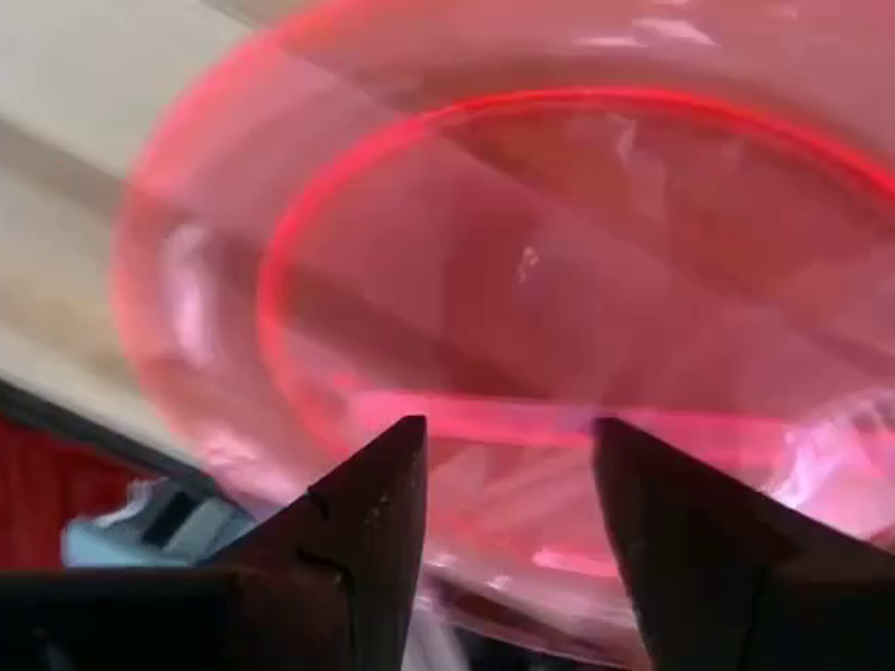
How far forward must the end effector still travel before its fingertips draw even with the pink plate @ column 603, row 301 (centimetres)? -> 0.7 centimetres
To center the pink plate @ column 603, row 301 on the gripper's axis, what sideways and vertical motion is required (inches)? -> right 0.5 inches, up 0.9 inches
